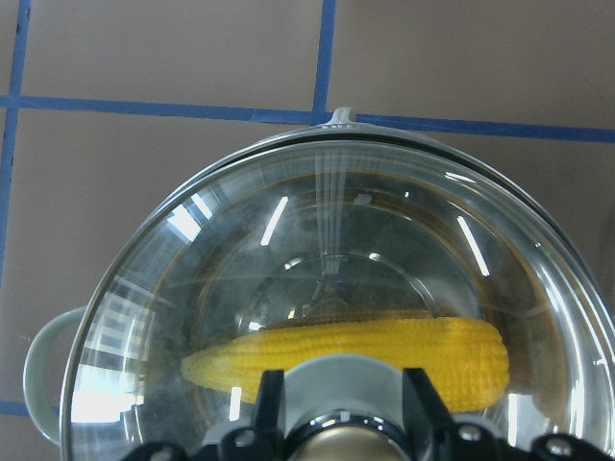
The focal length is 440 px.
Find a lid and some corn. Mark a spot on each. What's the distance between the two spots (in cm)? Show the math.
Lid: pixel (340, 235), depth: about 27.5 cm
Corn: pixel (462, 354), depth: about 23.0 cm
Gap in the image plane: about 8.6 cm
Depth gap = 27.5 - 23.0 = 4.5 cm
Straight-line distance = sqrt(gap in the image plane^2 + depth gap^2) = sqrt(8.6^2 + 4.5^2) = 9.7 cm
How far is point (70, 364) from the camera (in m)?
0.20
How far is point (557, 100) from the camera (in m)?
0.32
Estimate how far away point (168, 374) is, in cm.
24.7
